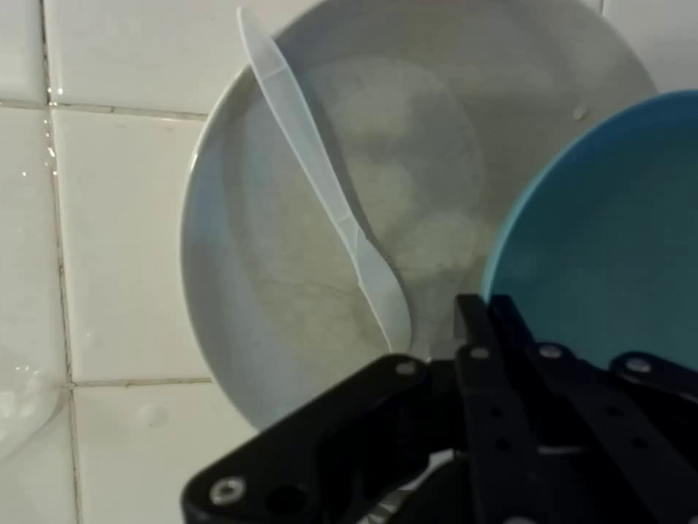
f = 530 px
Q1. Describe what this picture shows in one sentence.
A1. A black gripper reaches over a white tiled surface holding a pale round plate with a white plastic knife on it, with a round blue dish at the right.

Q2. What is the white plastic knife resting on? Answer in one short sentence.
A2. The white plastic knife is resting on a round plate.

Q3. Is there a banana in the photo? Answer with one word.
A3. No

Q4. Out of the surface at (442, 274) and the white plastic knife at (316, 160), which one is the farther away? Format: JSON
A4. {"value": "surface at (442, 274)"}

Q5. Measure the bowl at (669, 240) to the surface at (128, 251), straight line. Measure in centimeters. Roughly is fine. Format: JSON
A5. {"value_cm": 22}

